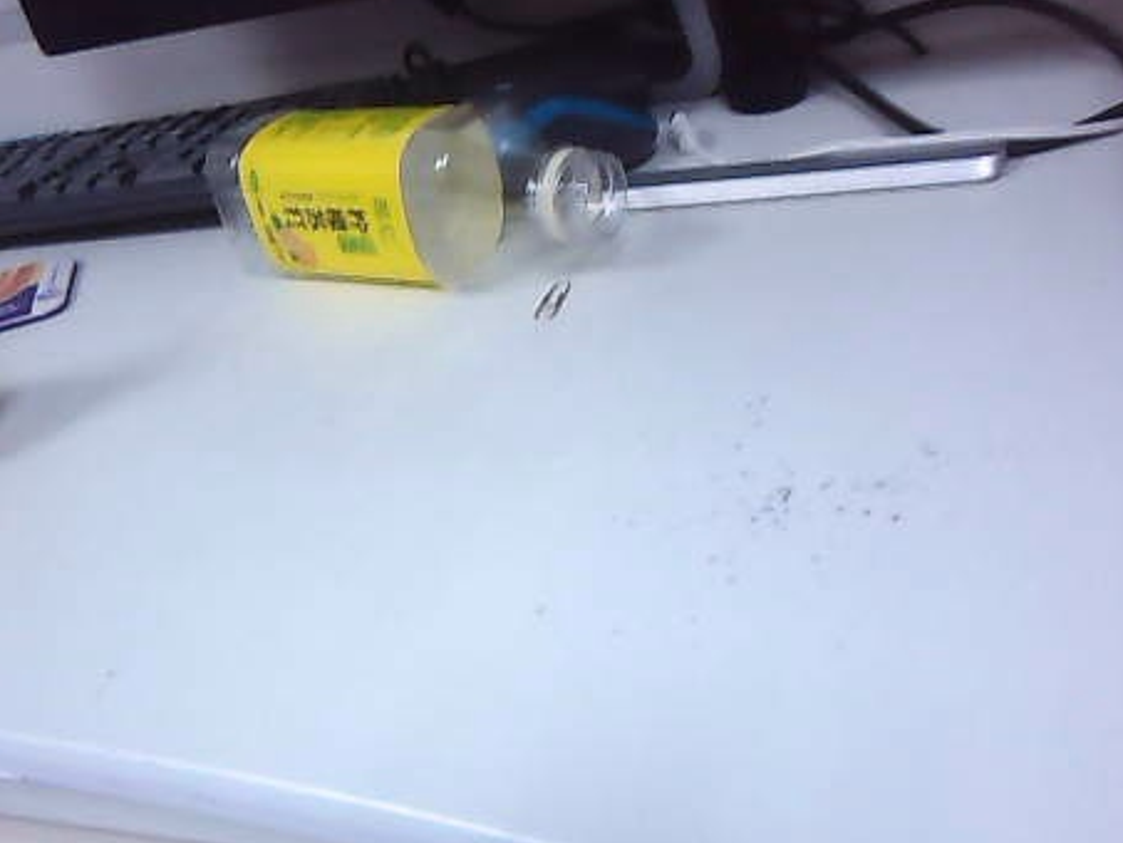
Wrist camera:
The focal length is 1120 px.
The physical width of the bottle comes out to 6 cm.
